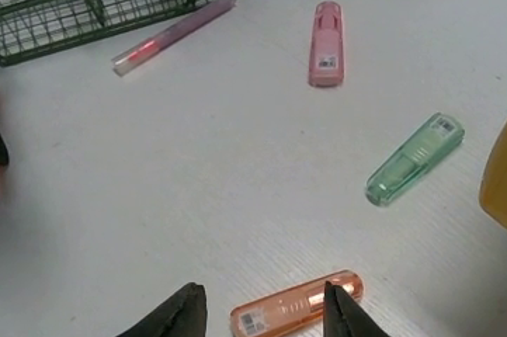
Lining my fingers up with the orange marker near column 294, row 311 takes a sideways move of 1.0 cm to the right.
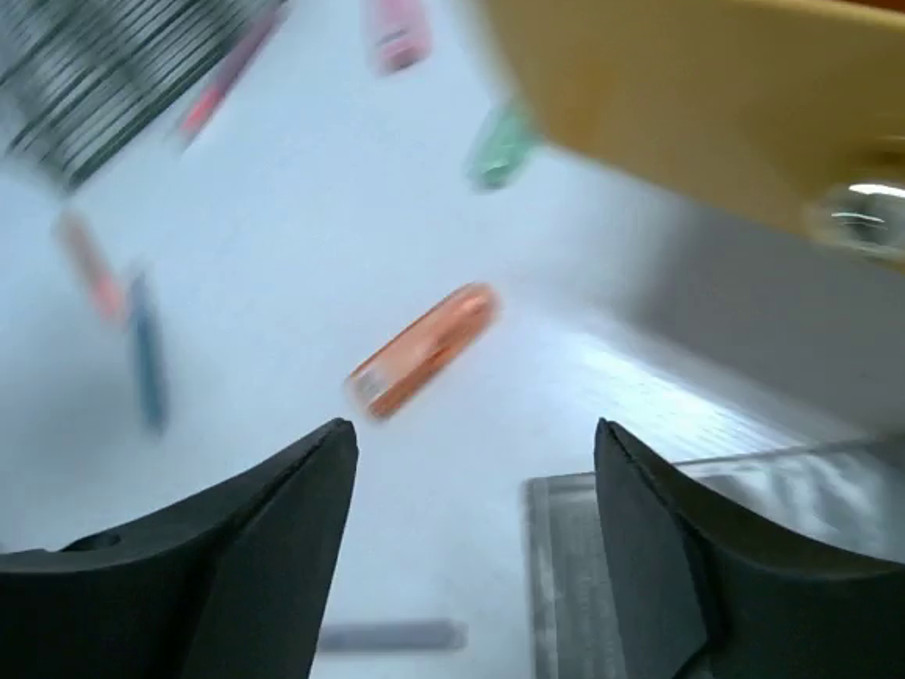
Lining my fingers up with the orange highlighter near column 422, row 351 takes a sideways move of 3.3 cm to the left.
